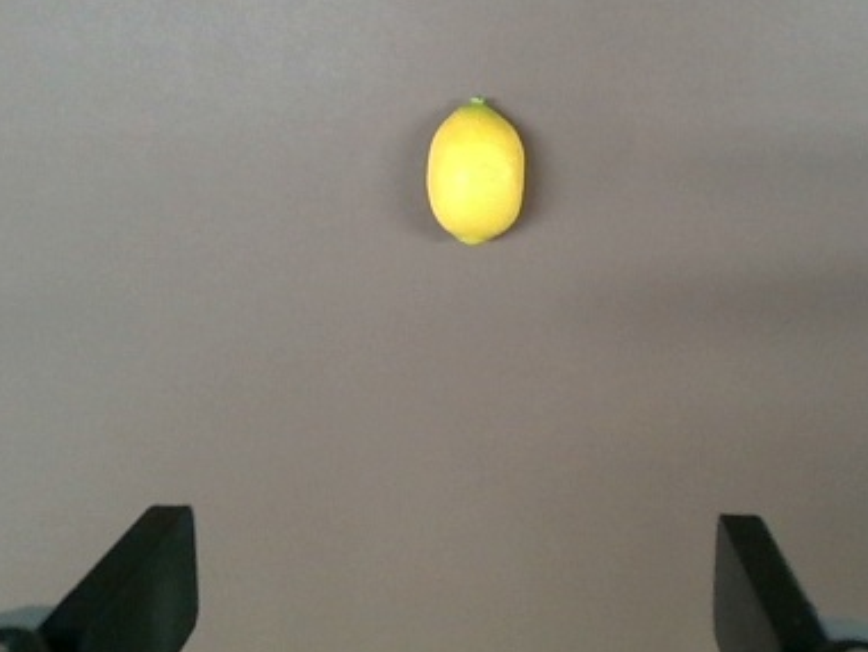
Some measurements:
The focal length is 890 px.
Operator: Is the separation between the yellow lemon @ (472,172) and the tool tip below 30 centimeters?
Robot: No.
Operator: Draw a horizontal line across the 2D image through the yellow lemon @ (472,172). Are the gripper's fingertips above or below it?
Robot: Below.
